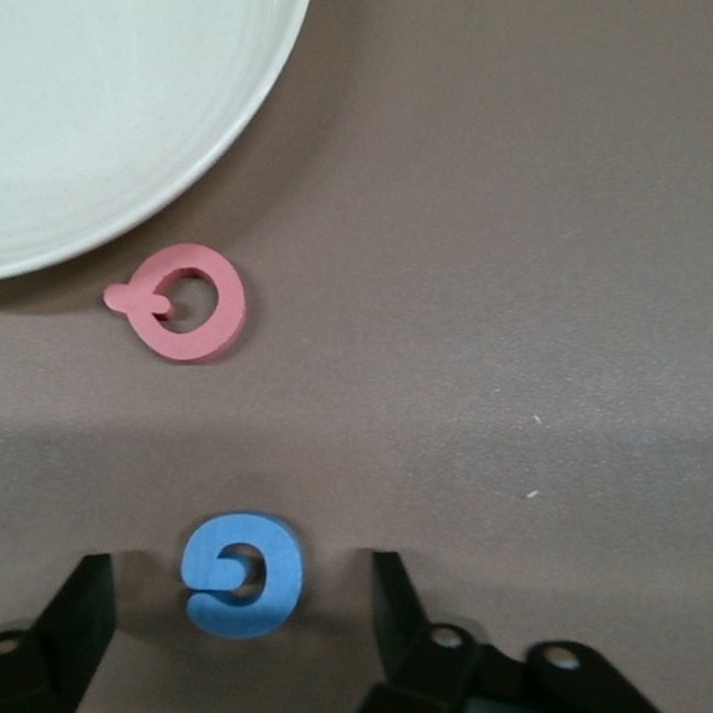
Query: What's the left-right, up-down, front-back correction to get the jaws on the red capital located at (182, 302)? No need to be exact. Don't use digits.
Result: two centimetres left; eight centimetres up; one centimetre forward
